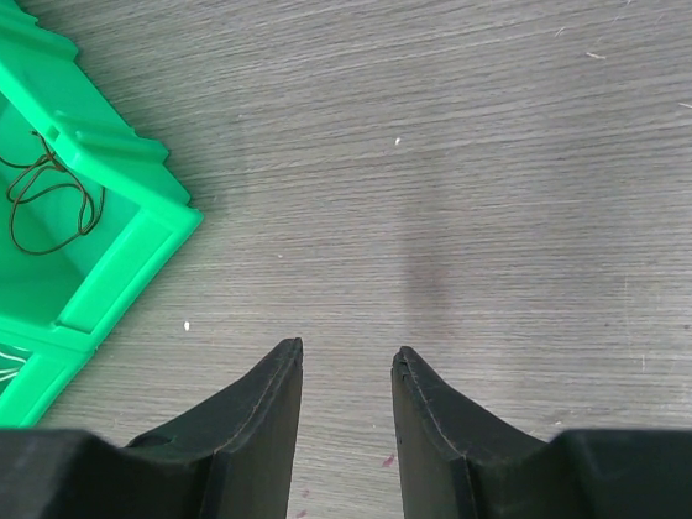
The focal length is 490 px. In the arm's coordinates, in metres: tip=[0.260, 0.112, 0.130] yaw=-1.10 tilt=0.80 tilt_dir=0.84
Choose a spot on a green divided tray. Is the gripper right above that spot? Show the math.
Green divided tray: at (53, 305)
Spot straight below the gripper: (423, 302)
Offset right in the image ≈ -0.214 m
Offset up in the image ≈ -0.009 m
Image right, in the arm's axes = (cos(yaw), sin(yaw)) = (cos(-1.10), sin(-1.10)) = (0.454, -0.891)
Image up, in the arm's axes = (-sin(yaw), cos(yaw)) = (0.891, 0.454)
Move = offset right · image right + offset up · image up = -0.214 · (0.454, -0.891) + (-0.009) · (0.891, 0.454) = (-0.105, 0.187) m
Goal = tip + move = (0.260, 0.112) + (-0.105, 0.187) = (0.155, 0.299) m
Length of the move = √((-0.105)² + 0.187²) = 0.214 m
Lined up (within 0.02 m)? 0.214 ≥ 0.02, so no
